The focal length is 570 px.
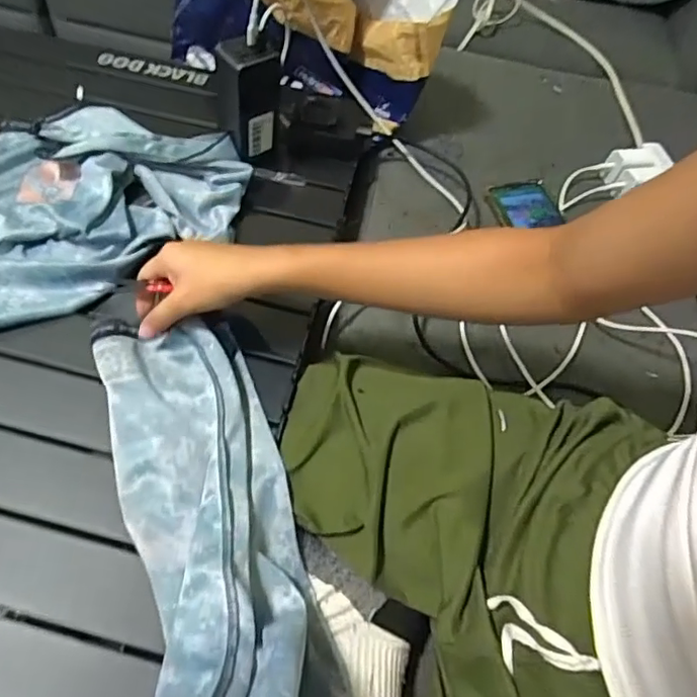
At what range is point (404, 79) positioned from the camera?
0.67m

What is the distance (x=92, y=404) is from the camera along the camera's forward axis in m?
0.46

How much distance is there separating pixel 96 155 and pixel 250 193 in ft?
0.54

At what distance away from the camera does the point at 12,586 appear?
1.289 ft

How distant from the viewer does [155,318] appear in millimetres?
450

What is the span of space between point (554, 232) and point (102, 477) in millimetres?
378

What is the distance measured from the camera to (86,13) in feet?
3.37

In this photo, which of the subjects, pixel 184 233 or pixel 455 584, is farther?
pixel 184 233

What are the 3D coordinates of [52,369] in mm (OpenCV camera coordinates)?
(-254, 17, 470)

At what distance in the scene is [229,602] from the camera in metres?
0.38

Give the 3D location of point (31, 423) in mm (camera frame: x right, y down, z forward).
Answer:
(-257, 59, 448)

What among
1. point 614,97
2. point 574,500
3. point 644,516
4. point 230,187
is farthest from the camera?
point 614,97

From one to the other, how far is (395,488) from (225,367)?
16.4 centimetres

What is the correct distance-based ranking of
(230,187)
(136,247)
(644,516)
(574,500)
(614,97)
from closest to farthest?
(644,516), (574,500), (136,247), (230,187), (614,97)

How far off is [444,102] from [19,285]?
57.5 centimetres

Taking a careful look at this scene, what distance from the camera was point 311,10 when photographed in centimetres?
62.2

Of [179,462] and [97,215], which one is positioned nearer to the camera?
[179,462]

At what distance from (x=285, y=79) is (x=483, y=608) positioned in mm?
635

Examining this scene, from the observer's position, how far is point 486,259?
40.2 centimetres

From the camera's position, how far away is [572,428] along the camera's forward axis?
1.548 feet

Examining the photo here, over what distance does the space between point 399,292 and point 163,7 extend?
0.89 m

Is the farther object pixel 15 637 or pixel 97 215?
pixel 97 215

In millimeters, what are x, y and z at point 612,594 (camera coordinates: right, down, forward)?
(141, 130, 335)
